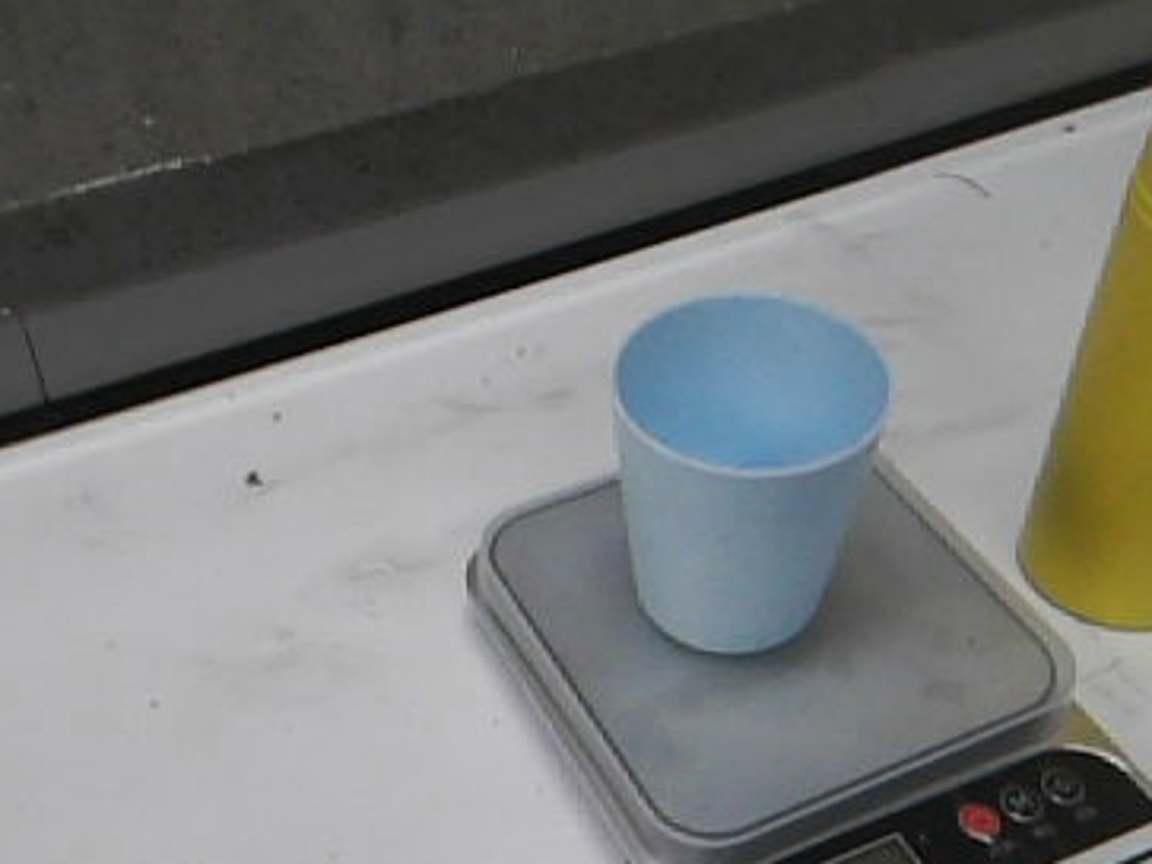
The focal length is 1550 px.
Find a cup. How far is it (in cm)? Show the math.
Location: (750, 392)
Opposite edges: (753, 297), (753, 649)
Size in pixels = 649 - 297 = 352 px
True size ≈ 9.9 cm
Depth = focal length × true size / size in pixels = 1550 × 9.9 / 352 = 43.6 cm
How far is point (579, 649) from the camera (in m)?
0.461
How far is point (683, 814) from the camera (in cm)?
42.1
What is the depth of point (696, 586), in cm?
43.3
